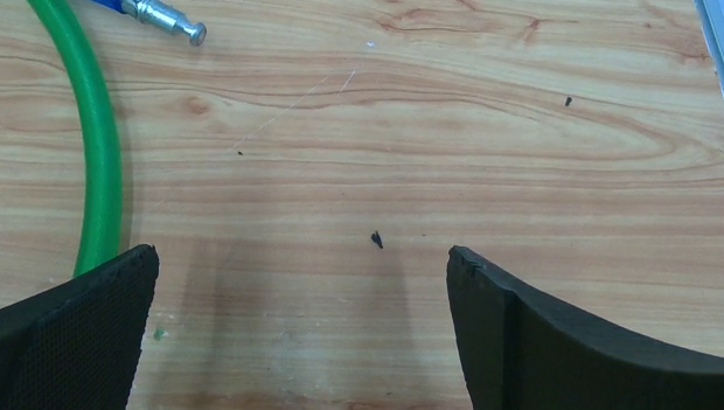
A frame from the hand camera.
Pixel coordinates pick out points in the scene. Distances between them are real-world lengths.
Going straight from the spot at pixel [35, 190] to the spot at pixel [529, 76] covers 21.7 cm.
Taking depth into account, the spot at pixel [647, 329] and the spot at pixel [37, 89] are 26.1 cm apart.
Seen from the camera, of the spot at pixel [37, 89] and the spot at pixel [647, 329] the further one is the spot at pixel [647, 329].
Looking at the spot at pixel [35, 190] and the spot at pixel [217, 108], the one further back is the spot at pixel [217, 108].
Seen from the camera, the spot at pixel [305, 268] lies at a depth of 18.6 cm.
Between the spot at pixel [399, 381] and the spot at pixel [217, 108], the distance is 12.6 cm.
